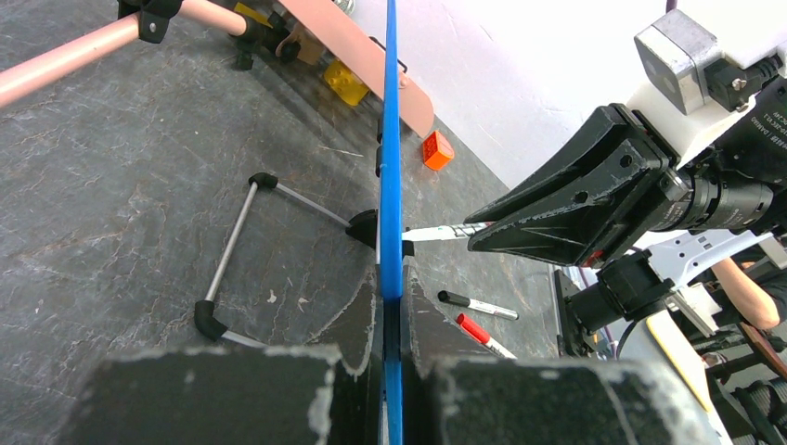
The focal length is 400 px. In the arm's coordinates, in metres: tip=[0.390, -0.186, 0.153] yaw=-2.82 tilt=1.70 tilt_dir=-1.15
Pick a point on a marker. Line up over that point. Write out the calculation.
Marker: pixel (446, 297)
Spot straight below the gripper: (240, 411)
Gap right in the image: about 0.177 m
Gap up in the image: about 0.170 m
Image right, in the arm's axes = (cos(yaw), sin(yaw)) = (cos(-2.82), sin(-2.82)) = (-0.949, -0.316)
Image up, in the arm's axes = (-sin(yaw), cos(yaw)) = (0.316, -0.949)
Move = gap right * image right + gap up * image up = 0.177 * (-0.949, -0.316) + 0.170 * (0.316, -0.949) = (-0.114, -0.217) m
Target = tip + move = (0.390, -0.186) + (-0.114, -0.217) = (0.276, -0.403) m
Length of the move = sqrt((-0.114)^2 + (-0.217)^2) = 0.245 m
Lined up before the move (within 0.02 m)? 0.245 >= 0.02, so no
